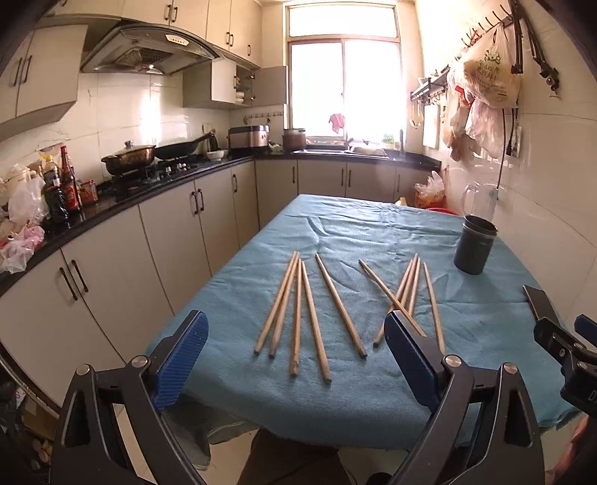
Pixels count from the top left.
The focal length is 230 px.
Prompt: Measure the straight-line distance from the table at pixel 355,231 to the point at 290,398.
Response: approx. 0.419 m

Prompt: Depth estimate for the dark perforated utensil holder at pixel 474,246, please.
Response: approx. 0.347 m

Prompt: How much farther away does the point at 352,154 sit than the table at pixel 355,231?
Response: approx. 1.027 m

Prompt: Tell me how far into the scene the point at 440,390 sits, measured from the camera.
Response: approx. 0.056 m

